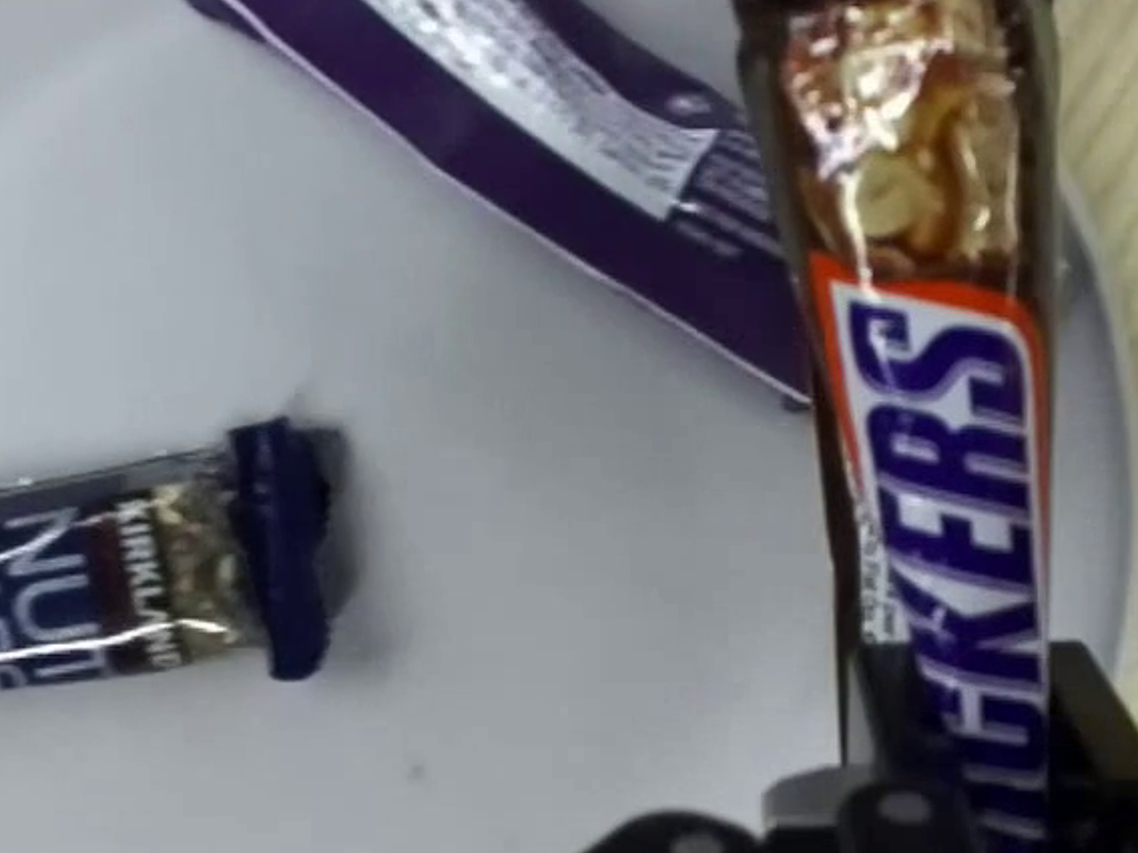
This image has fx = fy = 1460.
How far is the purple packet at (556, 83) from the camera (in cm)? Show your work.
Physical size ≈ 3.6 cm
Opposite edges: (479, 199), (601, 18)
Size in the image = √((601 − 479)² + (199 − 18)²) = 218 px
Distance from the camera = focal length × physical size / size in the image = 1460 × 3.6 / 218 = 24.1 cm
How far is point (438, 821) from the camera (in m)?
0.277
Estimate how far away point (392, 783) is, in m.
0.275
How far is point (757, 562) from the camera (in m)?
0.266
